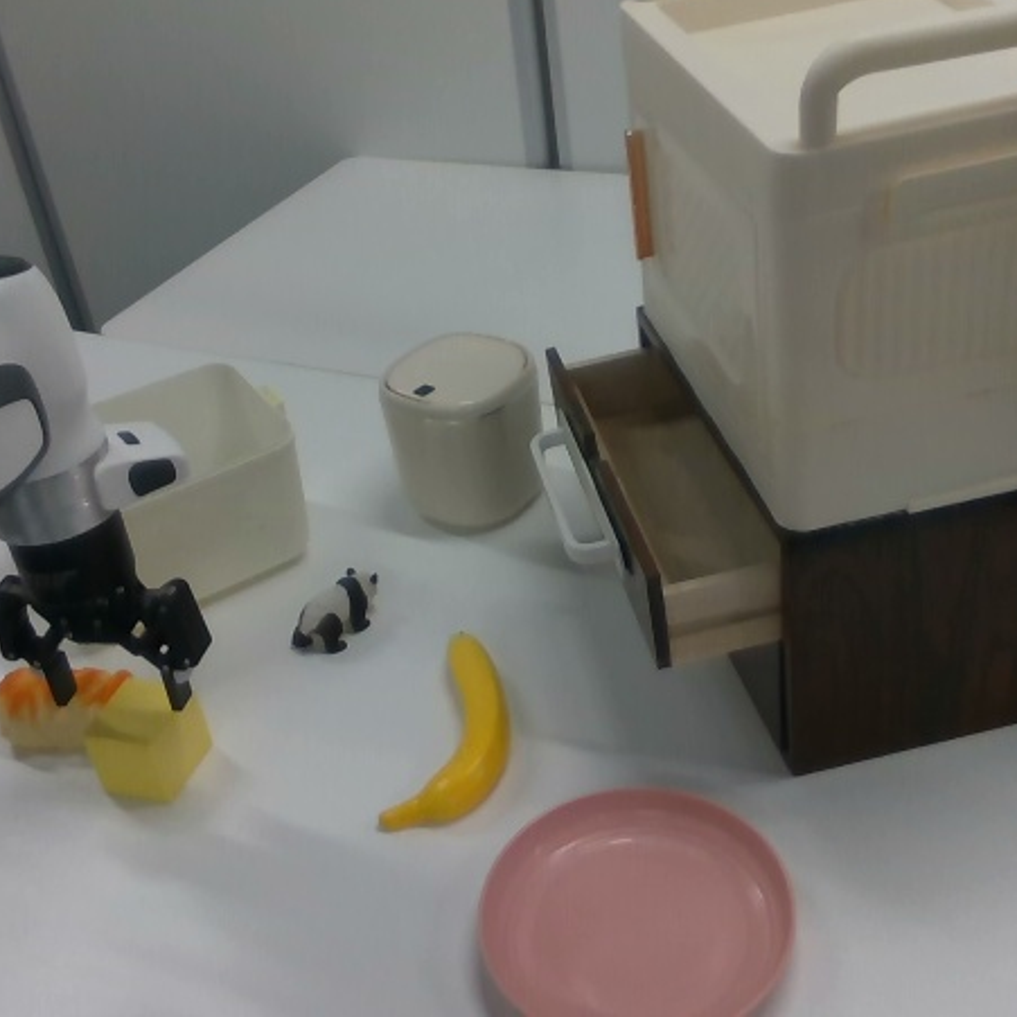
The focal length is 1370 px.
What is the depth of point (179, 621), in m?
0.938
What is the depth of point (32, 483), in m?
0.855
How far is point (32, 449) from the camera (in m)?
0.807
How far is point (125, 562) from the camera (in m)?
0.930
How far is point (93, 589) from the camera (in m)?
0.912
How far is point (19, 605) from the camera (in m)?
0.966
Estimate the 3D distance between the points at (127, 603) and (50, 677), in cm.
10.7
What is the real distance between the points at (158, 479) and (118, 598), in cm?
9.1
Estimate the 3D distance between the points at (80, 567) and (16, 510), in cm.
6.0
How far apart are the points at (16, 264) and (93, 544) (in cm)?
19.1
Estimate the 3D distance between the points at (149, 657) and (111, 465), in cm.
15.2
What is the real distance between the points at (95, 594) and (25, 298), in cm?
21.1
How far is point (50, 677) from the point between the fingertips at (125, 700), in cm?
5.5
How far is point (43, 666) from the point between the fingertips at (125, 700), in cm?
6.3
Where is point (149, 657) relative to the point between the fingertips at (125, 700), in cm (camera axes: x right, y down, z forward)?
3.0, -3.8, -4.7
